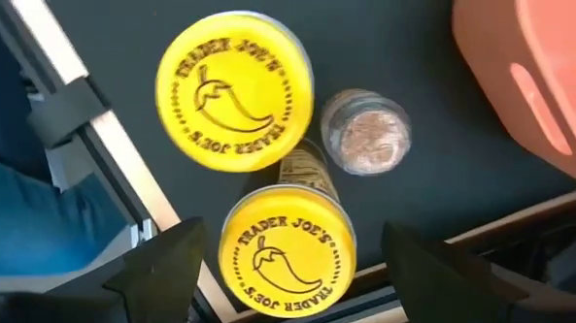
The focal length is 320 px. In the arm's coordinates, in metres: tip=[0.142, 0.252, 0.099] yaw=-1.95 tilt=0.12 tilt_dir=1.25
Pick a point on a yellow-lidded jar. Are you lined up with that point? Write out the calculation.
Yellow-lidded jar: pixel (288, 251)
Where the gripper would land: (296, 229)
Offset right in the image: about -0.003 m
Offset up in the image: about -0.006 m
Image right, in the arm's axes = (cos(yaw), sin(yaw)) = (cos(-1.95), sin(-1.95)) = (-0.370, -0.929)
Image up, in the arm's axes = (-sin(yaw), cos(yaw)) = (0.929, -0.370)
Move = offset right * image right + offset up * image up = -0.003 * (-0.370, -0.929) + (-0.006) * (0.929, -0.370) = (-0.004, 0.005) m
New position = tip + move = (0.142, 0.252) + (-0.004, 0.005) = (0.138, 0.257) m
Distance to move = sqrt((-0.004)^2 + 0.005^2) = 0.006 m
Lined up (within 0.02 m)? 0.006 < 0.02, so yes
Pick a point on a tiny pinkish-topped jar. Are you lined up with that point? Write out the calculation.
Tiny pinkish-topped jar: pixel (367, 131)
Where the gripper would land: (296, 229)
Offset right in the image: about 0.029 m
Offset up in the image: about 0.024 m
Image right, in the arm's axes = (cos(yaw), sin(yaw)) = (cos(-1.95), sin(-1.95)) = (-0.370, -0.929)
Image up, in the arm's axes = (-sin(yaw), cos(yaw)) = (0.929, -0.370)
Move = offset right * image right + offset up * image up = 0.029 * (-0.370, -0.929) + 0.024 * (0.929, -0.370) = (0.012, -0.036) m
New position = tip + move = (0.142, 0.252) + (0.012, -0.036) = (0.154, 0.216) m
Distance to move = sqrt(0.012^2 + (-0.036)^2) = 0.038 m
Lined up (within 0.02 m)? 0.038 >= 0.02, so no
